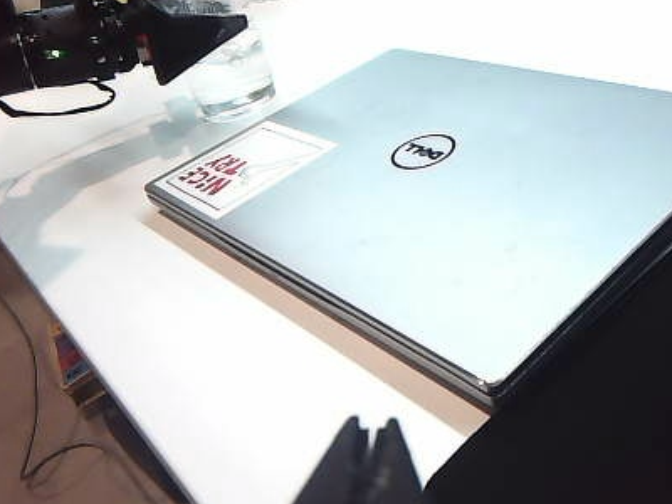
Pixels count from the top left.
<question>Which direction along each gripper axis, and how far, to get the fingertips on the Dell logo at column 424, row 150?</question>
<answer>0.011 meters to the left / 0.154 meters down / 0.324 meters forward</answer>
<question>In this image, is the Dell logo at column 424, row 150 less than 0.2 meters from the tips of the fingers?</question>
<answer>no</answer>
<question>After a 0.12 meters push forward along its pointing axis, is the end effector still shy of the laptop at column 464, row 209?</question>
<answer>yes</answer>
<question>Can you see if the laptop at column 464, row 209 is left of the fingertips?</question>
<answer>no</answer>
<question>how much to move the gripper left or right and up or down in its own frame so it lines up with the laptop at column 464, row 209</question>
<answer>0.013 meters to the right / 0.146 meters down</answer>
